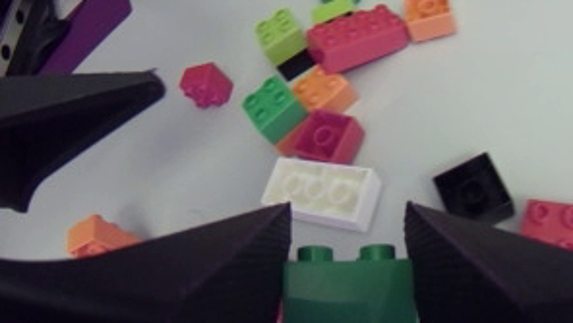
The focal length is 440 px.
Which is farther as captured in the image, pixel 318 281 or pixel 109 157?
pixel 109 157

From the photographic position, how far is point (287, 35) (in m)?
0.303

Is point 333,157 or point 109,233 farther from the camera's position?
point 109,233

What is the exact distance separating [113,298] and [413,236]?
0.246ft

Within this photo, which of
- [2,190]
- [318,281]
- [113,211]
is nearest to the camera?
[318,281]

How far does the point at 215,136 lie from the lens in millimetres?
348

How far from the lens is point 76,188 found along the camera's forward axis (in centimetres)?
42.8

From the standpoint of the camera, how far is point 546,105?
217mm

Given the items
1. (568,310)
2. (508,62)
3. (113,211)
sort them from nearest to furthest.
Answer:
(568,310), (508,62), (113,211)

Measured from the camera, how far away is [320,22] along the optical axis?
0.302 m

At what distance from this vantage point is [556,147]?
0.671ft

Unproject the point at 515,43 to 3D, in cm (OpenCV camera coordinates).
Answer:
(14.5, -7.3, 24.6)

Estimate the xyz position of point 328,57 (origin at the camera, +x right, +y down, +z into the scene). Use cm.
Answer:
(2.6, -6.7, 27.5)

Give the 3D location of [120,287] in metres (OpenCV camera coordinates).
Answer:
(-0.020, 0.016, 0.050)

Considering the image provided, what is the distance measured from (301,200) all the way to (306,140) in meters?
0.040

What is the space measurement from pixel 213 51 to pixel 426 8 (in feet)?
0.700

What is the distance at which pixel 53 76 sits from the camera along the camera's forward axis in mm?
125

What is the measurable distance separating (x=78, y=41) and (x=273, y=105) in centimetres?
51.9

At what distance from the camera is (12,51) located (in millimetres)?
164

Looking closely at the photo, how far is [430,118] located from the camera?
0.255 meters

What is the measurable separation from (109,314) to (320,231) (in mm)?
223

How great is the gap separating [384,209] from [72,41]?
2.052 ft

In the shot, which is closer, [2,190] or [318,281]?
[318,281]
